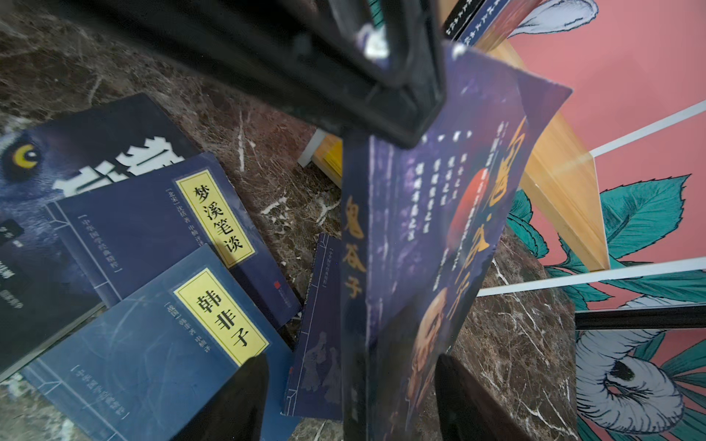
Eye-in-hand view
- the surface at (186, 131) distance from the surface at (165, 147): 4 centimetres
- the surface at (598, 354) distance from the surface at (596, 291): 14 centimetres
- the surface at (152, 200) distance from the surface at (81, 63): 17 centimetres
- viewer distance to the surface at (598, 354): 60 centimetres
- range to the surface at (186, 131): 29 centimetres
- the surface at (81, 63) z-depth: 25 centimetres
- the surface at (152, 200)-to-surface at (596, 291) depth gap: 38 centimetres
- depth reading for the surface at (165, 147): 25 centimetres
